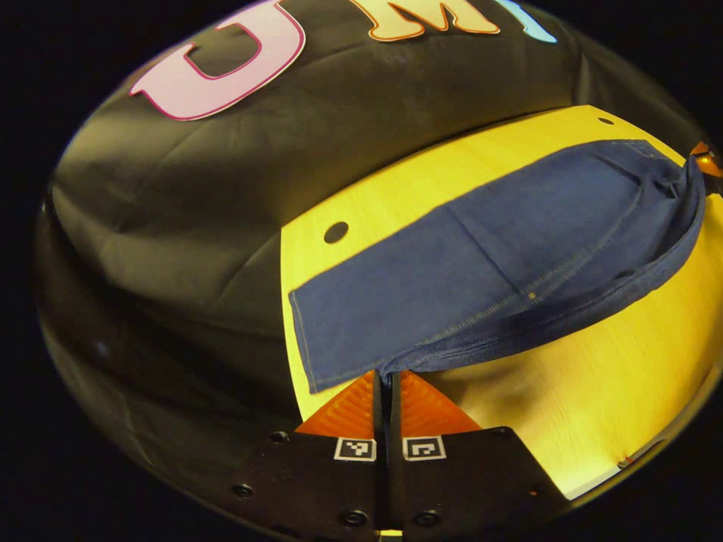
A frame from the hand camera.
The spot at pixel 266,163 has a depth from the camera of 14.5 inches.
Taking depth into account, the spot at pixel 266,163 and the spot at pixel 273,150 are 1.2 inches apart.
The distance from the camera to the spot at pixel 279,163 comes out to 14.8 inches.
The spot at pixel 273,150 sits 13.8 inches from the camera.
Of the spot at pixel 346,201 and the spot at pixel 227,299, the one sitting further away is the spot at pixel 227,299.
